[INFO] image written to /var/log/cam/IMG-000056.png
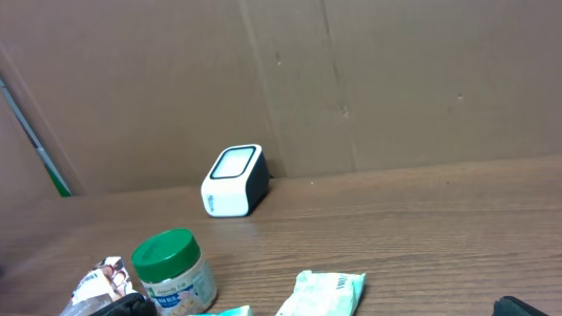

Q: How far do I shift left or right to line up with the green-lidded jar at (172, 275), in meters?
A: left by 0.163
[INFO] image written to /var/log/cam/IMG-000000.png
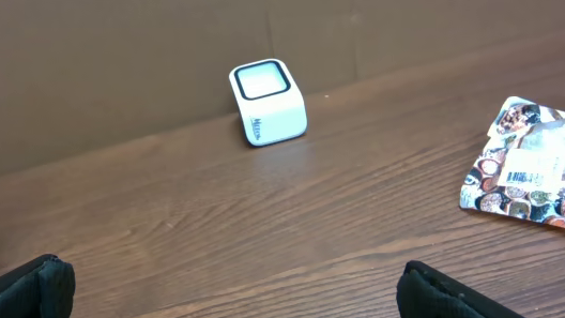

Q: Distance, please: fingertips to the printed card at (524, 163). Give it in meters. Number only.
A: 0.340
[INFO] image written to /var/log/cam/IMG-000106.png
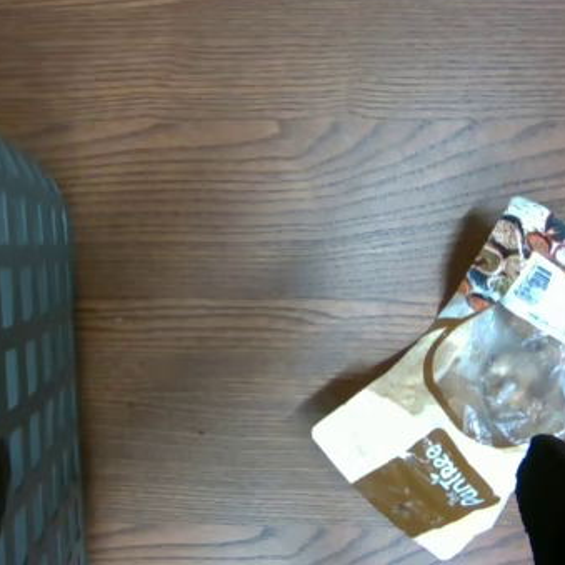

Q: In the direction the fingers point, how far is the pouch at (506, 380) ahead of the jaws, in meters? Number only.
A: 0.200
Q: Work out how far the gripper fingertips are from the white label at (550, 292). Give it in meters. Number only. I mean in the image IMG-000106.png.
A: 0.285
